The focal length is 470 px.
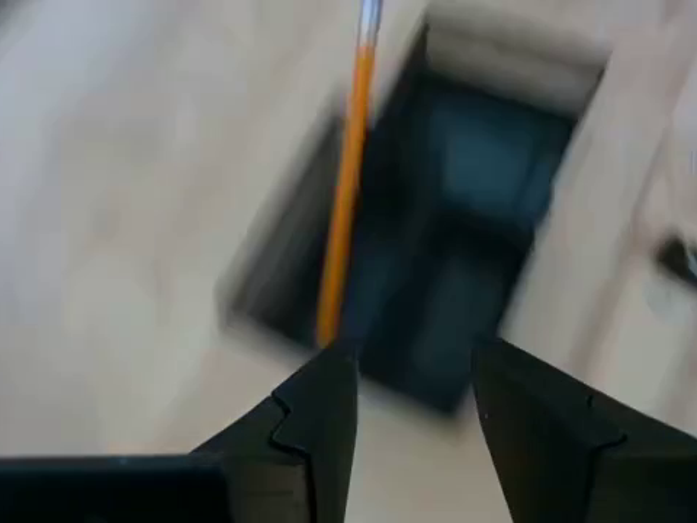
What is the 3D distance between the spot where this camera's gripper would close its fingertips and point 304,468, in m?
0.06

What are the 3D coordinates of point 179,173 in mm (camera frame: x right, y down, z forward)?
(-111, -58, 314)

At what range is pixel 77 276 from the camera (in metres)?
0.30

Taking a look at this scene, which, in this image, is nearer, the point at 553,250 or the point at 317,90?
the point at 553,250

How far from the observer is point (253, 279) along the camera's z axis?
11.40 inches

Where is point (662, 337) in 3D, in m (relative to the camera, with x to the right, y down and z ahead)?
(0.175, 0.042, 0.253)

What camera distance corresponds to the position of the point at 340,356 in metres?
0.09

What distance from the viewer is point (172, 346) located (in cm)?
28.5

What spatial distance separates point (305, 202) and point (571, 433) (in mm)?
251

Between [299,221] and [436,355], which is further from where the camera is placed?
[299,221]

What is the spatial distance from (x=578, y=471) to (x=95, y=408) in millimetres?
290

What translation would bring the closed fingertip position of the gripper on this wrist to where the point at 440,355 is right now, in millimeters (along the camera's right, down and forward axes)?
(38, 33, 155)

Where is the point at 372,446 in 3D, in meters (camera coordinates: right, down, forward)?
(0.013, 0.102, 0.257)

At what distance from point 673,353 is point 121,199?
34.6cm

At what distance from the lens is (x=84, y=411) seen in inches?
11.04

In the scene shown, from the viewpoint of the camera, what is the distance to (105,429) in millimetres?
276

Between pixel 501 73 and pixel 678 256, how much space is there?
0.16m

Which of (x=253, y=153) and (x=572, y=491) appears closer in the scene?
(x=572, y=491)

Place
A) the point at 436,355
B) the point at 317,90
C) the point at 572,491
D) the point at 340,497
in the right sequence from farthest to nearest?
the point at 317,90, the point at 436,355, the point at 340,497, the point at 572,491

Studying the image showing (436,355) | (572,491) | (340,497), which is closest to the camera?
(572,491)

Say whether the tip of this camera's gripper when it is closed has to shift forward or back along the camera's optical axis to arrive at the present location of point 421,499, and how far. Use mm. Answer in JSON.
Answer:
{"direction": "forward", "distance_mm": 138}

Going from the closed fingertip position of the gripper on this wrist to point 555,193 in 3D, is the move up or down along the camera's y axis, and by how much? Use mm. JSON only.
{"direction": "up", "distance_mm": 61}

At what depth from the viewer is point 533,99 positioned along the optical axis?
29.7cm

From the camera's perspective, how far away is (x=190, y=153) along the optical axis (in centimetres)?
31.7

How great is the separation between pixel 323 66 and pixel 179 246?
6.05 inches

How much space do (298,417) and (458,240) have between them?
0.745 feet

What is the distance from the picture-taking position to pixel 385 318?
0.27 meters
